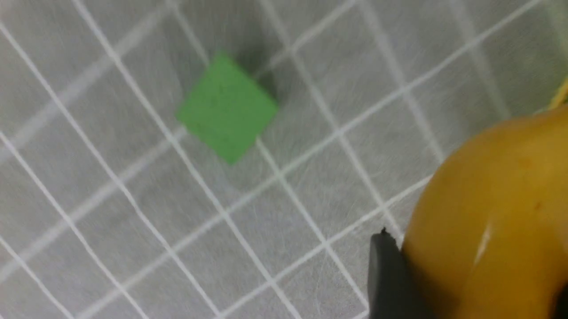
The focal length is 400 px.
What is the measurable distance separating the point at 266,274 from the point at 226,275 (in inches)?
0.97

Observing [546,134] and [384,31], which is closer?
[546,134]

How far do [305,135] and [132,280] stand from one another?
14.0 centimetres

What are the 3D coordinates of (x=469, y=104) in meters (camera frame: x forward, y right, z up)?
(0.222, 0.097, 0.034)

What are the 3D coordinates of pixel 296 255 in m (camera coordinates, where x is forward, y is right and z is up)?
(0.246, 0.002, -0.055)

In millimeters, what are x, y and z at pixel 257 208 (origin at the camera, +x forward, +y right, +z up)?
(239, -21, -25)

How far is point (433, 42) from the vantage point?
0.699ft

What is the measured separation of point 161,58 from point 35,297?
17.2 cm

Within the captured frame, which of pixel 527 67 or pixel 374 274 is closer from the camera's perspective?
pixel 374 274

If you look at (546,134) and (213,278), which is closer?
(546,134)

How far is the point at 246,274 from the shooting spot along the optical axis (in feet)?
0.82

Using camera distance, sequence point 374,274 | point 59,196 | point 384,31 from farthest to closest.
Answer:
1. point 59,196
2. point 384,31
3. point 374,274

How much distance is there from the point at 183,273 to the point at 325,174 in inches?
4.21

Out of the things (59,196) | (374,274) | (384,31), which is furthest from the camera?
(59,196)

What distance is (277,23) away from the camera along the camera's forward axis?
211 mm

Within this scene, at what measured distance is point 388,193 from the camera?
23.6 cm

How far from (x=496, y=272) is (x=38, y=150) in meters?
0.24

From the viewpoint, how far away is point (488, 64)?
216 mm

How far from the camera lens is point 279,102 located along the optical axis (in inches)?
8.77

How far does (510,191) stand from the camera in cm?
8.8

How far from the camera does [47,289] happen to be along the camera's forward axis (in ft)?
0.83

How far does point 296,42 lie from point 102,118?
0.381ft

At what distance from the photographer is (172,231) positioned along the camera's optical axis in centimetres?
24.3
